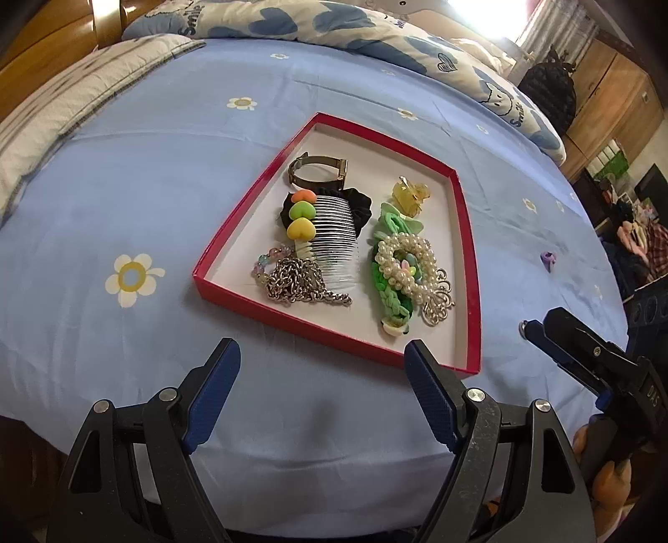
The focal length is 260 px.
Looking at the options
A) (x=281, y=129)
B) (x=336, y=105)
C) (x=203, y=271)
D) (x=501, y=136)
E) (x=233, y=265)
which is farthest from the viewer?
(x=501, y=136)

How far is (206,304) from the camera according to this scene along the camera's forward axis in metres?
0.163

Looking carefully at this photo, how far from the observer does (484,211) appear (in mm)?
329

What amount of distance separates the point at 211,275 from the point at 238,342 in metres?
0.052

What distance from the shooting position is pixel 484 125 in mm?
597

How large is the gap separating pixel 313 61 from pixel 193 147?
0.474m

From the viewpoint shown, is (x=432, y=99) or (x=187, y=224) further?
(x=432, y=99)

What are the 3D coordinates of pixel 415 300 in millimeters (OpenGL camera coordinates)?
(79, -22, -207)

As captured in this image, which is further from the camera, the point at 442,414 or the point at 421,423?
the point at 421,423

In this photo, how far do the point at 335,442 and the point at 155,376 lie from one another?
12.2cm

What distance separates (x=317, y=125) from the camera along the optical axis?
12.30 inches

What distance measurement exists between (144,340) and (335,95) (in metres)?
0.470

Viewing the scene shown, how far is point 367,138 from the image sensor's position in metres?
0.317

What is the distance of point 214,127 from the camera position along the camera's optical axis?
27.0 cm

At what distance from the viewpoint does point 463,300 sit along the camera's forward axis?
21.2 centimetres

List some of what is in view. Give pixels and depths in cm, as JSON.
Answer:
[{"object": "bed", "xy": [125, 188], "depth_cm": 19.4}]

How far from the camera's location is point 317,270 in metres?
0.188

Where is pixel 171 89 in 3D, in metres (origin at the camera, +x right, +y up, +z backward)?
(-0.266, 0.328, -0.307)
